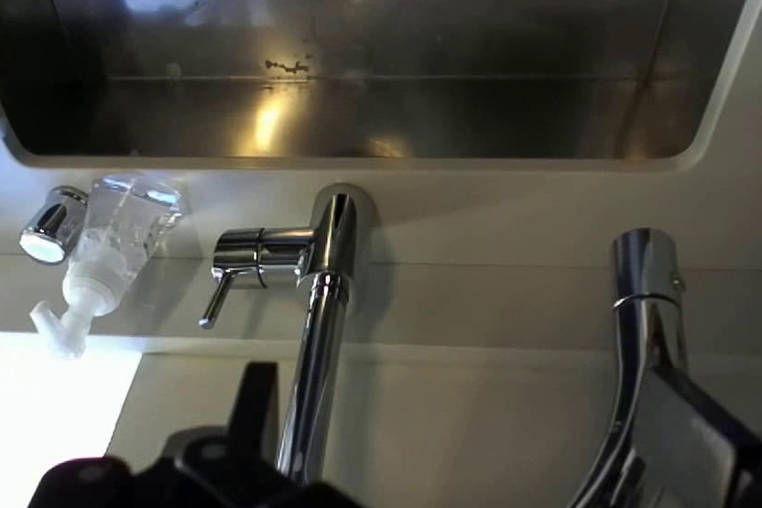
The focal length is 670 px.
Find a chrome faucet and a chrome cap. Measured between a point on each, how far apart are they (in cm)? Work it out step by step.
Chrome faucet: at (339, 229), depth ≈ 52.5 cm
Chrome cap: at (52, 226), depth ≈ 56.7 cm
Offset in the image plane ≈ 24.1 cm
Depth offset = 56.7 − 52.5 = 4.2 cm
Straight-line distance = √(offset in the image plane² + depth offset²) = √(24.1² + 4.2²) = 24.5 cm
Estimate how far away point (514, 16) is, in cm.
61.7
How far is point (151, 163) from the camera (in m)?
0.573
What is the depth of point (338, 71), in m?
0.669
